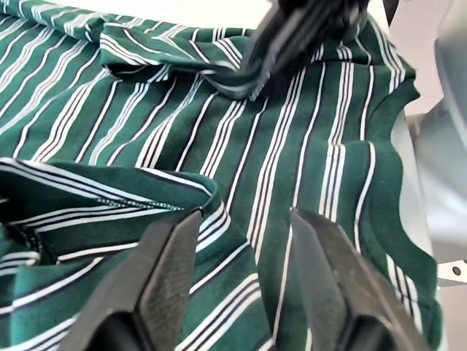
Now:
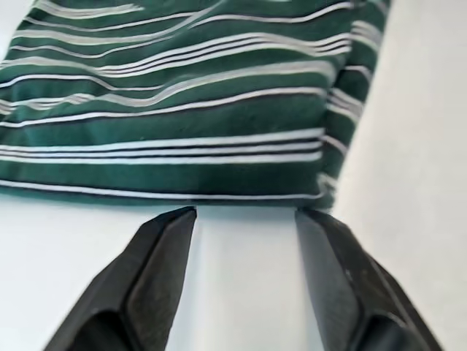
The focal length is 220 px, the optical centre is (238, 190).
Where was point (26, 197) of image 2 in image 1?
out of view
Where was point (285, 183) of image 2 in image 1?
moved
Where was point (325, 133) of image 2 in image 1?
moved
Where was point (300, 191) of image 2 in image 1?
moved
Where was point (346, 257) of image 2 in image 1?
on the gripper
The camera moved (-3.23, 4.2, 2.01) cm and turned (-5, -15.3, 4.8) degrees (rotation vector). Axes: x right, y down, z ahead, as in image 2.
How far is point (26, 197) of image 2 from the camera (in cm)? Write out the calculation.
In image 1: out of view, so can't triangulate
Depth ≈ 13.7 cm
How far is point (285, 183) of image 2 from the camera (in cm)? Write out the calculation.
In image 1: it moved, so can't triangulate
Depth ≈ 8.6 cm
